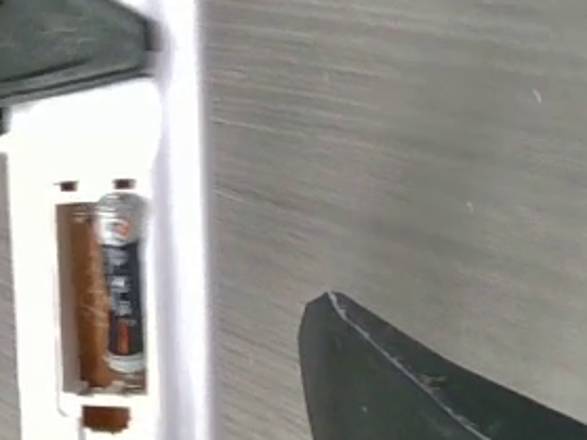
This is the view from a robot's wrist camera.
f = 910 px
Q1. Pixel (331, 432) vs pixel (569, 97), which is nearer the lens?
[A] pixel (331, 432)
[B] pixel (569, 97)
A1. [A]

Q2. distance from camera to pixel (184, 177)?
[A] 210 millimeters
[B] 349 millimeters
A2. [A]

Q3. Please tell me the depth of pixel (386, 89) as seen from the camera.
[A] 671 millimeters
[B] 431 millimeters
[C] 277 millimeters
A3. [B]

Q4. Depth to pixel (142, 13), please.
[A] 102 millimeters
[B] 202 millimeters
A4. [B]

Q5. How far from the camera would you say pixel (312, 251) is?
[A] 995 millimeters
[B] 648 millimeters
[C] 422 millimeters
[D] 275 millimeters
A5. [C]

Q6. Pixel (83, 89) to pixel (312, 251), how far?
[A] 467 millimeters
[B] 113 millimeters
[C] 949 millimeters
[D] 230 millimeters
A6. [D]

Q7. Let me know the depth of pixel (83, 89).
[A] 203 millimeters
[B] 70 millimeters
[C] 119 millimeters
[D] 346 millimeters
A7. [A]

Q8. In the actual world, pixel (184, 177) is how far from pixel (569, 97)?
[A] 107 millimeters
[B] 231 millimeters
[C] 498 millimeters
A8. [B]

